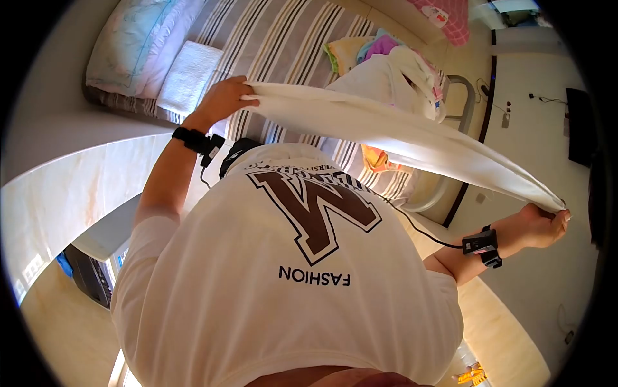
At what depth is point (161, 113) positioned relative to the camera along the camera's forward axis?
0.650 m

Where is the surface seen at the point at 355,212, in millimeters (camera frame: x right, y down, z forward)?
(60, 13, 225)

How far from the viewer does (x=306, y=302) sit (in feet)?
0.483

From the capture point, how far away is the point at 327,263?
0.177 meters

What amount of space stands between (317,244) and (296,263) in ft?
0.088

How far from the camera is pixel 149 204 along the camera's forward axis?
0.829 feet

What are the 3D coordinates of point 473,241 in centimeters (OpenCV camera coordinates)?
(26.9, 6.5, 22.1)

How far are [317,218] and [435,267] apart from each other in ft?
0.913

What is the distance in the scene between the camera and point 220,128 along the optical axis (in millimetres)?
750

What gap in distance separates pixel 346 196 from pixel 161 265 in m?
0.217

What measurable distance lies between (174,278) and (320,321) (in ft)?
0.426

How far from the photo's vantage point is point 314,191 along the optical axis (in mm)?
227

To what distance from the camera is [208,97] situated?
0.303 m

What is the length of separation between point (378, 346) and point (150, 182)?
0.379 metres

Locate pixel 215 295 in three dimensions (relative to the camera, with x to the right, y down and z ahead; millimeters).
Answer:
(-71, 77, 135)

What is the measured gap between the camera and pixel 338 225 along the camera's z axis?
204 millimetres

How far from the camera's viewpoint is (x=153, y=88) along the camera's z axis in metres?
0.549

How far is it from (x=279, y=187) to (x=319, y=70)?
2.343ft
